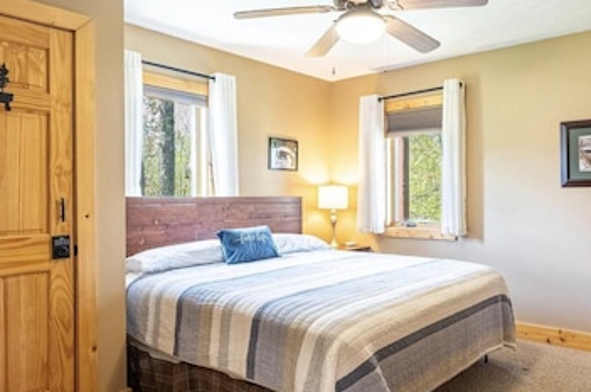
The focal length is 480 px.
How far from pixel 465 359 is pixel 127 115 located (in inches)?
113

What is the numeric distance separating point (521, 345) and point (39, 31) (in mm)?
3941

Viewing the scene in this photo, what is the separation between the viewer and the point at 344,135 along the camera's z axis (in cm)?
540

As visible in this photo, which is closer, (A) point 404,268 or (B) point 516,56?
(A) point 404,268

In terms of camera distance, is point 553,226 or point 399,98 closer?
point 553,226

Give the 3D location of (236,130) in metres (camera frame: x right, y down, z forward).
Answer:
(-0.53, -0.62, 4.50)

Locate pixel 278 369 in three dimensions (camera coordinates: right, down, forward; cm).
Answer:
(-6, 76, 219)

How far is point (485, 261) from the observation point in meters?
4.23

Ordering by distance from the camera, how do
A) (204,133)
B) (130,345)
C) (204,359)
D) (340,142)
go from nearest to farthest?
(204,359), (130,345), (204,133), (340,142)

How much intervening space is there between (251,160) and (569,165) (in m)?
2.84

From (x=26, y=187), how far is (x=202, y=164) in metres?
1.90

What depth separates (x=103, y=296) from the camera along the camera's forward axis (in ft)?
9.25

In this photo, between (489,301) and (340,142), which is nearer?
(489,301)

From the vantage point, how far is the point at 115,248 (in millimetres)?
2872

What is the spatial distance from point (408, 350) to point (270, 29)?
2.65m

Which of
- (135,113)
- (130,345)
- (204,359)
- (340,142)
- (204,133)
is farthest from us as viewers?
(340,142)

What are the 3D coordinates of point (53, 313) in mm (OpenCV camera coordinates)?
(-1225, 596, 2632)

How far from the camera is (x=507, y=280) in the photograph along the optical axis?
4105 mm

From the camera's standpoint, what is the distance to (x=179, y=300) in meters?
2.76

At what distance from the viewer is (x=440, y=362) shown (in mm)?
2539

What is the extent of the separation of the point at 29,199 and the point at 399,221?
3468mm

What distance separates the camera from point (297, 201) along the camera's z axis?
5.03 metres

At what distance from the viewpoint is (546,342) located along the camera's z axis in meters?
3.85
